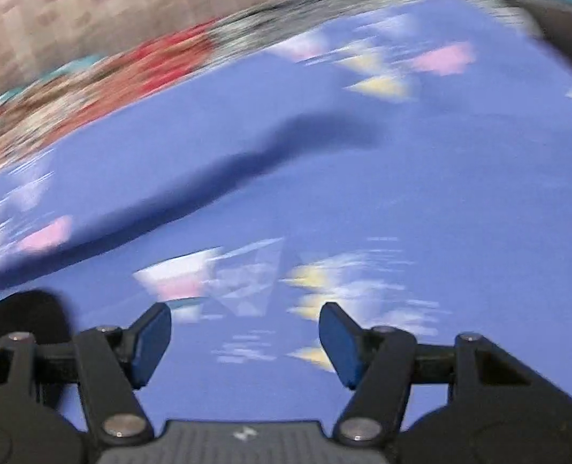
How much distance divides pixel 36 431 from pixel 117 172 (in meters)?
0.449

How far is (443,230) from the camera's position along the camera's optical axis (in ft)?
1.014

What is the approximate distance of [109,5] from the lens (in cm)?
96.4

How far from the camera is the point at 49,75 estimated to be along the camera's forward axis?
950 millimetres

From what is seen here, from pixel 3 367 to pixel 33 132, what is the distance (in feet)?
2.079

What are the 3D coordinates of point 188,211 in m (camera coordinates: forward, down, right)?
(0.444, -0.023, -0.110)

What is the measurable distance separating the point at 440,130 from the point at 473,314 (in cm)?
24.6

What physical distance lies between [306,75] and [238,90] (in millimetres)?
89

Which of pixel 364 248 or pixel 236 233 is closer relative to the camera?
pixel 364 248

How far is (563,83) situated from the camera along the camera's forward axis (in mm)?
382

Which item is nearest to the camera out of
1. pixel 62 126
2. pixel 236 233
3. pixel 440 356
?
pixel 440 356

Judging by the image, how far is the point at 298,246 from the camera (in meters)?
0.349

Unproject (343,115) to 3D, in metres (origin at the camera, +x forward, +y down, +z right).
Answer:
(0.453, -0.135, 0.068)

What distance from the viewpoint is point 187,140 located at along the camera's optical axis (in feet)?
1.510

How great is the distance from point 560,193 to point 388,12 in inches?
14.82

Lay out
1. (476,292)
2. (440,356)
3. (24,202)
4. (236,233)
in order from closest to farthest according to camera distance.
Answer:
(440,356) → (476,292) → (236,233) → (24,202)

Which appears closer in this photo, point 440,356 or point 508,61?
point 440,356

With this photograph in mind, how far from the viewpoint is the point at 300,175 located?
17.10 inches

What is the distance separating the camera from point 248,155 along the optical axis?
1.466ft

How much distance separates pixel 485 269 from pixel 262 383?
6.82 inches

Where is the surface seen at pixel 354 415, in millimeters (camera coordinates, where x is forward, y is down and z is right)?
(62, 31, 12)

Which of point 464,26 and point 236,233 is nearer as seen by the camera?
point 236,233

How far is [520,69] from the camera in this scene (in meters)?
0.415
